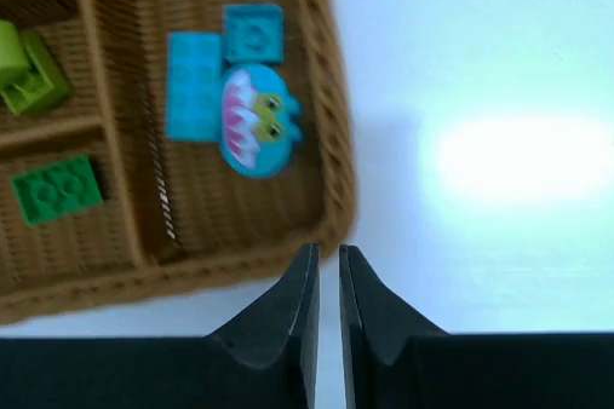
Query: Determine whether the green brick @ <55, 191> is narrower than 2 cm.
Result: No.
Query: For the log: distance between the cyan lego @ <195, 56> and the green brick @ <55, 191>? In cm, please. Leave out the unit.
Result: 12.6
Query: Give an estimate of the overall length of the green brick @ <55, 191>. In cm, please. Leave out the unit.
Result: 5.1
Query: How far into the scene is the tray, counting from the camera? In cm, please. Leave out the unit.
Result: 31.2
Query: Along the viewing direction, how far away is the cyan lego @ <195, 56>? In cm, please. Leave out the unit.
Result: 28.3
